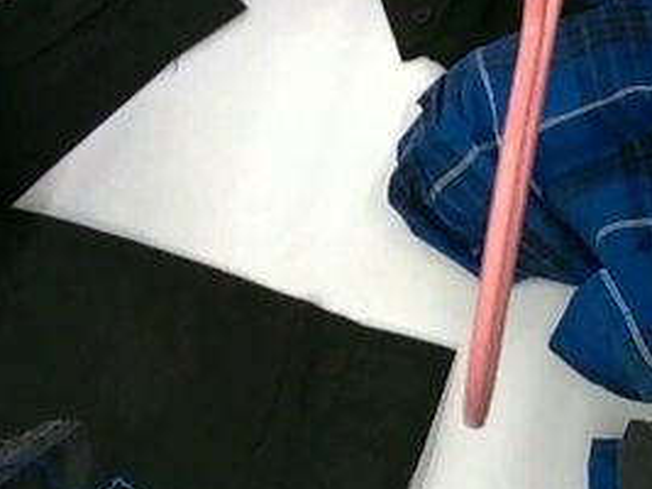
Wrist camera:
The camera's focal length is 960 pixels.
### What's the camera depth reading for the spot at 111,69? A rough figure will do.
0.62 meters.

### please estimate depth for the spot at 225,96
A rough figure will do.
0.59 meters.

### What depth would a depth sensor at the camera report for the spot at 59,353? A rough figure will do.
0.54 meters.

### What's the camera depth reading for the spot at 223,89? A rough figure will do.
0.59 meters.

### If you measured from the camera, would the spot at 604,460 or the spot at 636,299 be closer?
The spot at 636,299.

